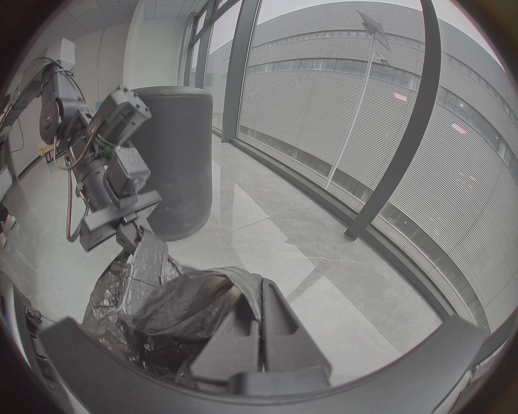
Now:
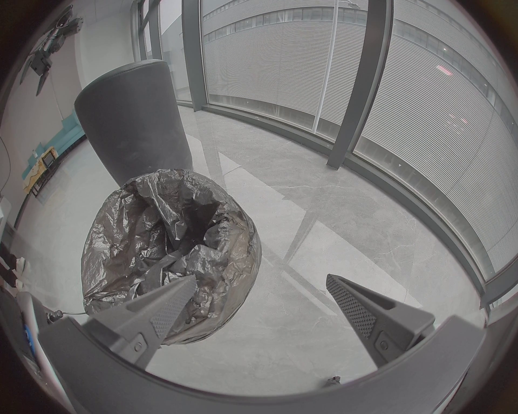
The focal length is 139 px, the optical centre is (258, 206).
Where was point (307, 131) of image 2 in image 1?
[328, 191]
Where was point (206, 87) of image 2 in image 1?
[238, 120]
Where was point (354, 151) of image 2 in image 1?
[372, 221]
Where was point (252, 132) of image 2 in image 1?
[275, 181]
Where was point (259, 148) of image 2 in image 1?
[281, 203]
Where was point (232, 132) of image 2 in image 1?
[255, 177]
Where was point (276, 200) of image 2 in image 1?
[292, 270]
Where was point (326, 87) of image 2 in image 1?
[358, 155]
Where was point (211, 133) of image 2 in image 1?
[234, 172]
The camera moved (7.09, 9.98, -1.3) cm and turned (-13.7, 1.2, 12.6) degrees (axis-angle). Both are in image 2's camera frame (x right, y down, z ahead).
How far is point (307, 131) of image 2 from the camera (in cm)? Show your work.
Match in image 1: (328, 191)
Lens distortion: too large to triangulate
Depth ≈ 75.8 cm
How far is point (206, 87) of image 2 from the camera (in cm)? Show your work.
Match in image 1: (238, 120)
Lens distortion: too large to triangulate
Depth ≈ 111.8 cm
